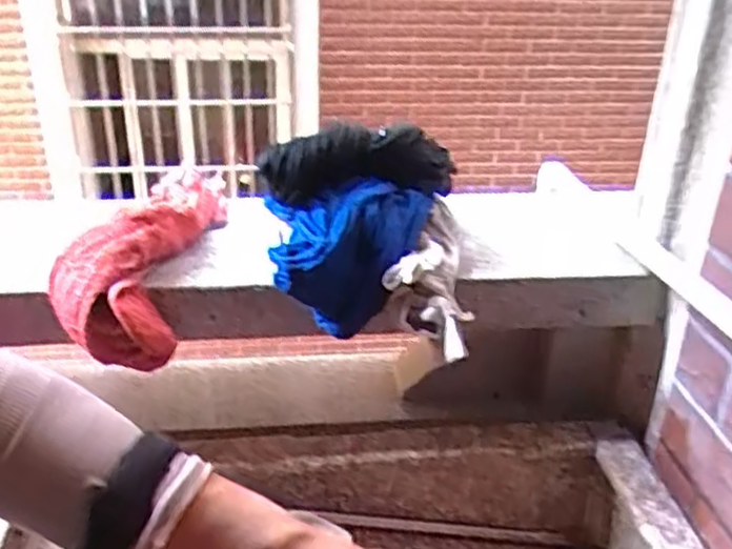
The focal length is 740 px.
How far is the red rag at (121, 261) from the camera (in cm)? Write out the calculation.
Edge pixels: (181, 166), (103, 363)
True size ≈ 19.2 cm
Size in pixels = √((181 − 103)² + (363 − 166)²) = 212 px
Distance = focal length × true size / size in pixels = 740 × 19.2 / 212 = 67.0 cm
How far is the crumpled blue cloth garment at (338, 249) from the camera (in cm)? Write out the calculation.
Edge pixels: (264, 202), (432, 202)
True size ≈ 14.3 cm
Size in pixels = 432 − 264 = 168 px
Distance = focal length × true size / size in pixels = 740 × 14.3 / 168 = 63.0 cm
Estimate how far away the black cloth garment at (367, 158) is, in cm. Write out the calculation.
Edge pixels: (258, 169), (449, 153)
True size ≈ 16.6 cm
Size in pixels = √((449 − 258)² + (169 − 153)²) = 192 px
Distance = focal length × true size / size in pixels = 740 × 16.6 / 192 = 64.0 cm
